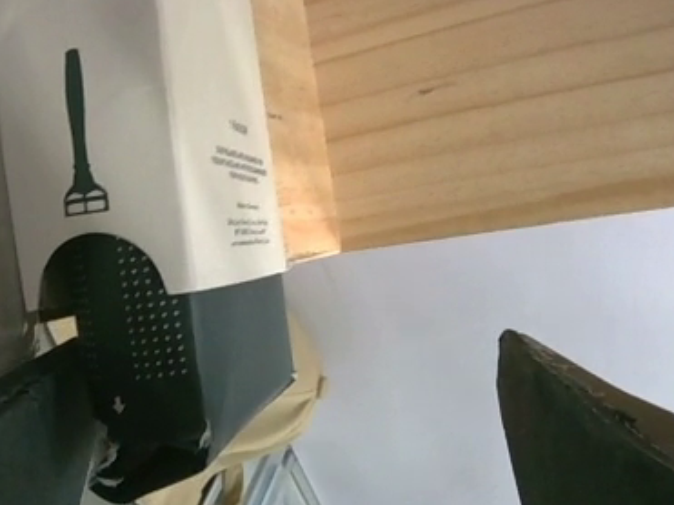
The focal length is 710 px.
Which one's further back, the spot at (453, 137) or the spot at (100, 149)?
the spot at (453, 137)
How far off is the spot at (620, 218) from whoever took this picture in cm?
45 cm
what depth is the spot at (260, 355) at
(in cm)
14 cm
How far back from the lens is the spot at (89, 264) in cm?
11 cm
